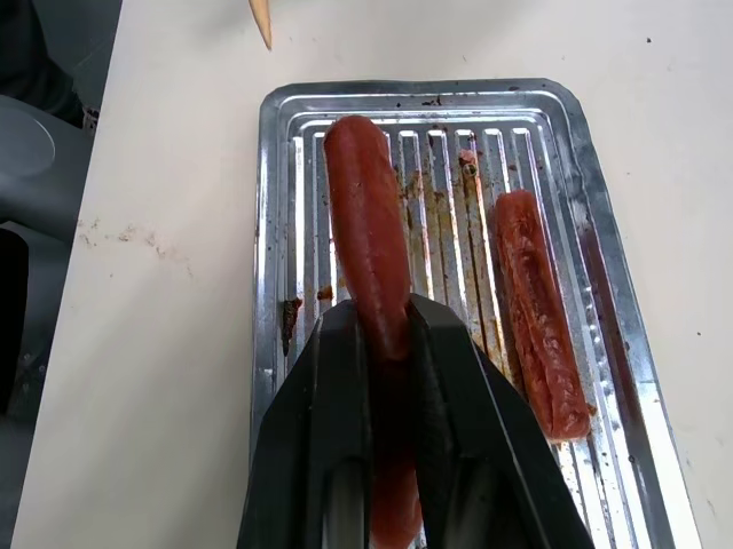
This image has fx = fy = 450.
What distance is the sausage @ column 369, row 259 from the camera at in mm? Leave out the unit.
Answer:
87
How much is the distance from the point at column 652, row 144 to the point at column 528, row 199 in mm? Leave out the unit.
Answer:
82
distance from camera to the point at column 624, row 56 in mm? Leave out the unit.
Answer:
229
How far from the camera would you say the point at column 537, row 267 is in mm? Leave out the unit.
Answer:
170
